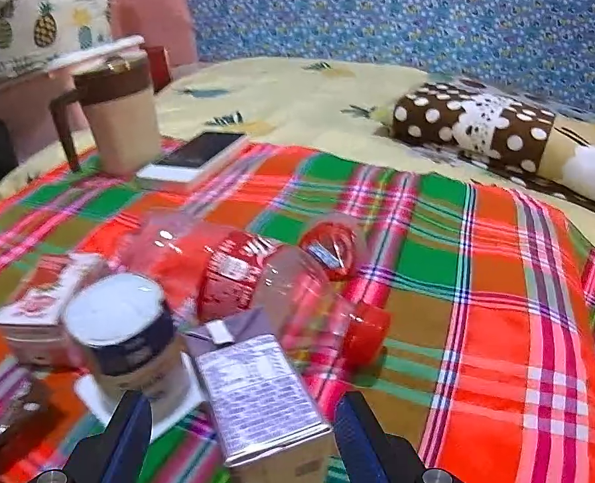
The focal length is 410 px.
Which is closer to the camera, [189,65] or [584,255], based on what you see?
[584,255]

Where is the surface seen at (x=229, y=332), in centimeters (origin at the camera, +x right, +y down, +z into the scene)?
(-2.7, 3.6, 16.0)

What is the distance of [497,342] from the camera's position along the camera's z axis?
215 millimetres

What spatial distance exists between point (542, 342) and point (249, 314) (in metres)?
0.176

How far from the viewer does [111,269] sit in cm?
24.4

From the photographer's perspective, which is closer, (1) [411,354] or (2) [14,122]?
(1) [411,354]

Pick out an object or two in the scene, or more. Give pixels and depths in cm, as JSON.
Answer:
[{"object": "purple carton", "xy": [264, 413], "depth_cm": 12.8}]

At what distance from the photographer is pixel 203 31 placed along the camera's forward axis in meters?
1.397

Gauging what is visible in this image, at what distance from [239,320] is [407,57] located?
1.302 m

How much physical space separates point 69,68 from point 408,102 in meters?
0.845

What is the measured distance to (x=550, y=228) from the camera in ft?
1.085

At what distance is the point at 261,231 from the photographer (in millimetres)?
313

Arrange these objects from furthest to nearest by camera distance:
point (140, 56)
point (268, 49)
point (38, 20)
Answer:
point (268, 49) > point (38, 20) > point (140, 56)

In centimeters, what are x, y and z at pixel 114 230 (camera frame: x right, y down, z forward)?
(-15.5, -1.3, 32.6)

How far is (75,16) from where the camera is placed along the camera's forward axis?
88.7cm

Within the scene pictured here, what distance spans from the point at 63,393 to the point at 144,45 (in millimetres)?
1597

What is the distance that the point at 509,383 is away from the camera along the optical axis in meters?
0.191

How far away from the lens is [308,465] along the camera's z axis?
0.129 m
